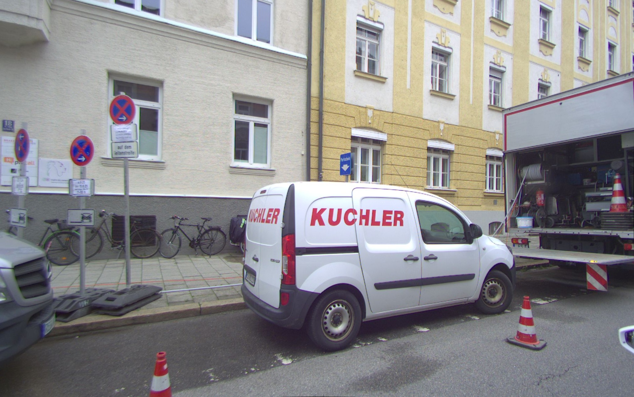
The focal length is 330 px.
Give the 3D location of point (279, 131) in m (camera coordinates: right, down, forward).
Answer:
(-1.23, -2.03, 9.89)

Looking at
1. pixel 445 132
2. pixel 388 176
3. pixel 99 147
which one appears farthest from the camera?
pixel 445 132

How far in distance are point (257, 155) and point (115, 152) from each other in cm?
539

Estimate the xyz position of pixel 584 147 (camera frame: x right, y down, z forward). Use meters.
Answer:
(6.92, -1.33, 8.47)

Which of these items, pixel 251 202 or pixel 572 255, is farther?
pixel 572 255

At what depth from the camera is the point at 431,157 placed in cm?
1419

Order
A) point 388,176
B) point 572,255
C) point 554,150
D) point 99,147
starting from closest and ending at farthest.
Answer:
point 572,255, point 99,147, point 554,150, point 388,176

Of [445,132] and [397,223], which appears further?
[445,132]

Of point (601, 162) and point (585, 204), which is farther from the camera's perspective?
point (601, 162)

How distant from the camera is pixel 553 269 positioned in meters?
7.92

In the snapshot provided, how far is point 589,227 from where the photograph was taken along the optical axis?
642 cm

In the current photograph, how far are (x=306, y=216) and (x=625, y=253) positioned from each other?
19.1 ft

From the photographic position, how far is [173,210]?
847 cm

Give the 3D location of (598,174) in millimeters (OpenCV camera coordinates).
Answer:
(6917, -618, 8066)

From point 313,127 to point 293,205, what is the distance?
293 inches

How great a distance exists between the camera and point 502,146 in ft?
26.0

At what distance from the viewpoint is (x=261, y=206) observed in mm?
3702

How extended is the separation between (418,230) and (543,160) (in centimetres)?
557

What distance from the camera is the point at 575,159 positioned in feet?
27.5

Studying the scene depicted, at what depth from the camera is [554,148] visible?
28.5 feet

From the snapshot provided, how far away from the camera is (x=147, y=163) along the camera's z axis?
819 centimetres

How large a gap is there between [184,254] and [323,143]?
17.3ft

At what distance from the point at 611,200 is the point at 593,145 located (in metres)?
2.47
